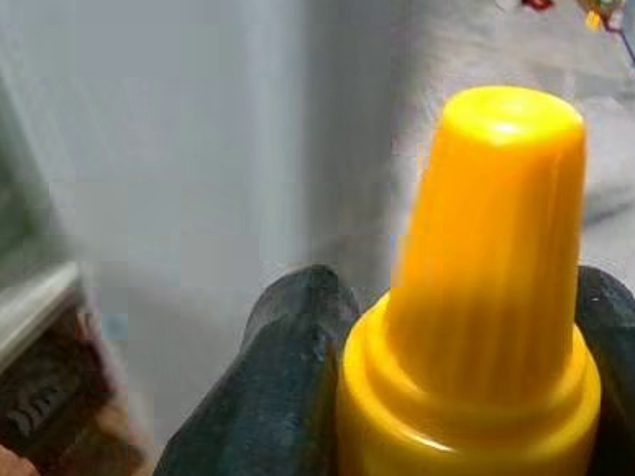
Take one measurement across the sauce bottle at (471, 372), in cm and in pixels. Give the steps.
Actual size ≈ 2.7 cm
Edges: (343, 367), (597, 377)
Size in pixels = √((597 - 343)² + (377 - 367)²) = 254 px
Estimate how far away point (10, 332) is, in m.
0.70
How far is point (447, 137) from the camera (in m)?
0.06
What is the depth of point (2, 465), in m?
0.65
